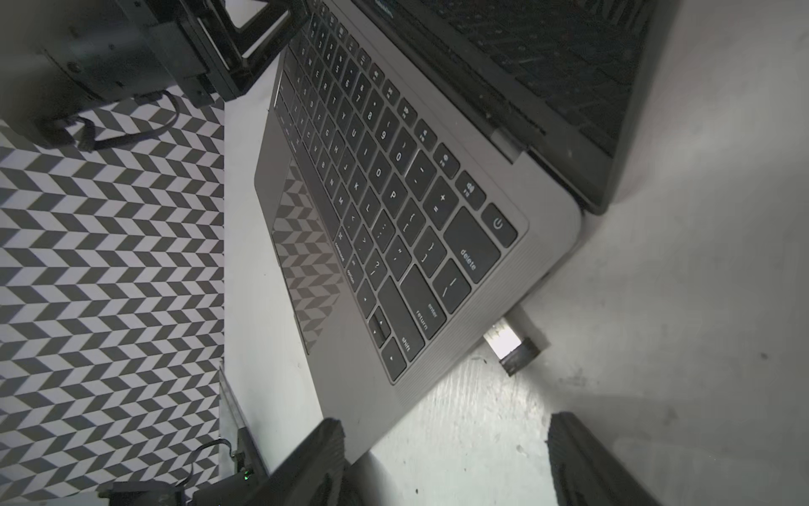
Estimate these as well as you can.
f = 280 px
Q1. sideways offset the wireless mouse receiver at pixel (514, 343) vs gripper
Measure in millimeters.
A1. 36 right

Q2. sideways offset the laptop at pixel (547, 227) vs gripper
Measure in millimeters.
A2. 42 right

Q3. Determine, in the wrist camera frame, whether the TCP must shift up or down to point straight at the wireless mouse receiver at pixel (514, 343).
A3. up

Q4. Please report the up or down distance, in the wrist camera image, between the gripper's pointing line and the laptop at pixel (547, 227). Measure in millimeters.
A4. 56 up

